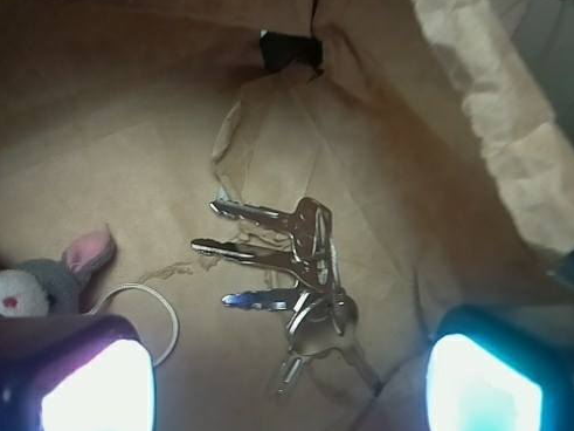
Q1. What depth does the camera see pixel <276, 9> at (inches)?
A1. I'd say 4.5in.

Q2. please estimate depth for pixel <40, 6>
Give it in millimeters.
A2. Its depth is about 119mm.

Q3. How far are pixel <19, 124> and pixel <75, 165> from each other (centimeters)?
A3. The distance is about 2.7cm.

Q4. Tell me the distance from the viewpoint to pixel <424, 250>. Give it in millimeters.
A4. About 177mm from the camera.

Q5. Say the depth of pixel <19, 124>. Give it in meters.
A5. Approximately 0.145m.

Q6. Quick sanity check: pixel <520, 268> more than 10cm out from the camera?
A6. yes

